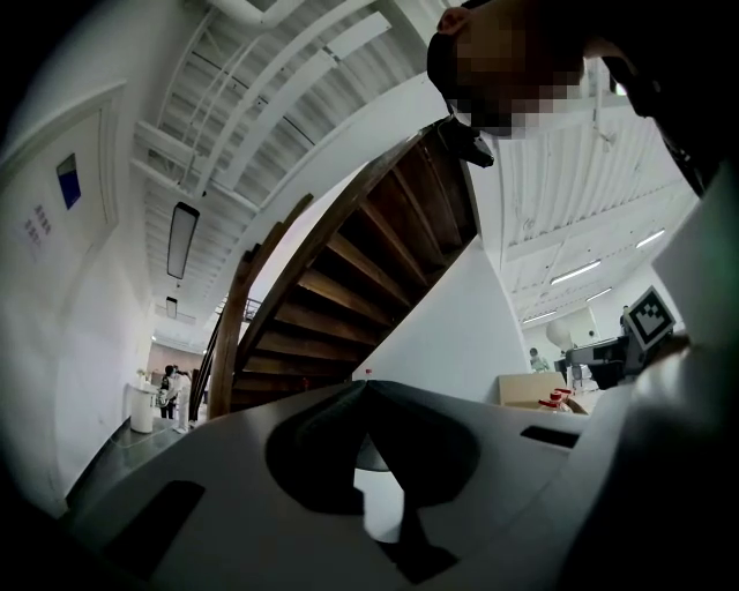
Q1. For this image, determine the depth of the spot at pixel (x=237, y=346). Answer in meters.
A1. About 1.10 m

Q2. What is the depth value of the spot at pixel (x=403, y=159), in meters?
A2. About 0.87 m

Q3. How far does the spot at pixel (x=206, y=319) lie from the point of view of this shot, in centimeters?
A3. About 298 cm

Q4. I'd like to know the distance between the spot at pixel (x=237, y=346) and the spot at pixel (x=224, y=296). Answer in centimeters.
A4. About 168 cm

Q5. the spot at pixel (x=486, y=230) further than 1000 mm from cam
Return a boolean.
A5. True

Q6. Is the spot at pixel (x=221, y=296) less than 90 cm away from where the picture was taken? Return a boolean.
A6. False

